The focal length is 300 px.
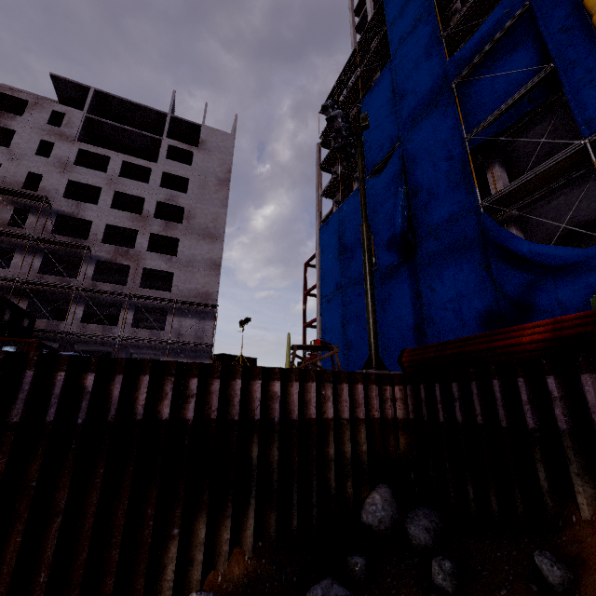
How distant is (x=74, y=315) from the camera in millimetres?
26141

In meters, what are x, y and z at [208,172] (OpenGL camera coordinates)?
(-10.90, 15.20, -36.16)

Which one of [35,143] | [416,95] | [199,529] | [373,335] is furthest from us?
[35,143]

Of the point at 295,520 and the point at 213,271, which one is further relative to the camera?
the point at 213,271

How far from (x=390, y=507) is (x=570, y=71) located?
16.2 m

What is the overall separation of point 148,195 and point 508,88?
32.0 m

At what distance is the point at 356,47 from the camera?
95.9 feet

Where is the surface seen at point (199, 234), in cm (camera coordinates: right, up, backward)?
(-1099, 714, -3334)

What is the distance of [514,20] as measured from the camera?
1371 cm

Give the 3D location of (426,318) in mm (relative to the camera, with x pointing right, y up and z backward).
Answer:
(6841, -1070, -15922)

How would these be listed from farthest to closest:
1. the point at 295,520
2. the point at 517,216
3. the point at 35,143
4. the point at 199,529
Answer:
the point at 35,143 > the point at 517,216 > the point at 295,520 > the point at 199,529

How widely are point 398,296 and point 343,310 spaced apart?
634 centimetres

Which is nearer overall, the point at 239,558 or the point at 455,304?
the point at 239,558

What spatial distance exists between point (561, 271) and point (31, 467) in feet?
50.4

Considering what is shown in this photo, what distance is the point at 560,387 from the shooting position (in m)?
5.15

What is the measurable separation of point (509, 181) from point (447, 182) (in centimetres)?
471

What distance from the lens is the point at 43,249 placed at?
88.3 feet

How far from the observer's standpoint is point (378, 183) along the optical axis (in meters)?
21.4

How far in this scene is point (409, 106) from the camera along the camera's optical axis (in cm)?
1981

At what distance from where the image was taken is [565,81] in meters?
11.3

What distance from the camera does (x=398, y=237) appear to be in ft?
59.9

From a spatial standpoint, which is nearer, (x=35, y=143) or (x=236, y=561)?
(x=236, y=561)

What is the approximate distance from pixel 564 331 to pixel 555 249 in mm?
7050
